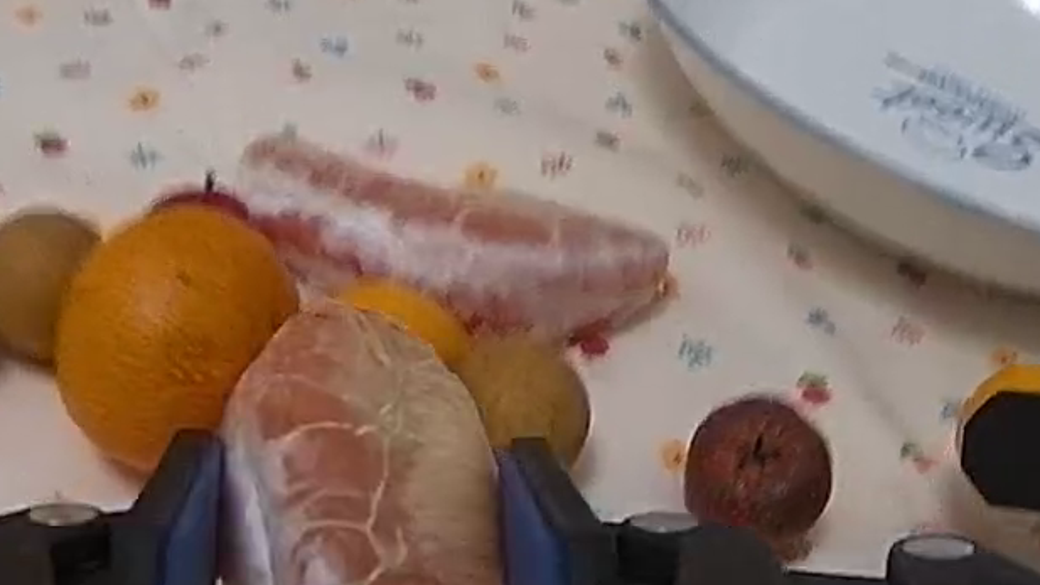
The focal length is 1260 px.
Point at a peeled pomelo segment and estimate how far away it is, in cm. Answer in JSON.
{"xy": [508, 263], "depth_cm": 22.9}
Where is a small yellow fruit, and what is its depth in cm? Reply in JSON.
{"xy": [526, 393], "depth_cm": 19.9}
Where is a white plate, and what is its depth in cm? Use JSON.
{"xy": [1003, 103], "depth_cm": 33.4}
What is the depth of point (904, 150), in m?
0.305
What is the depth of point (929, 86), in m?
0.335
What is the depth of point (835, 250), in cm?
27.4
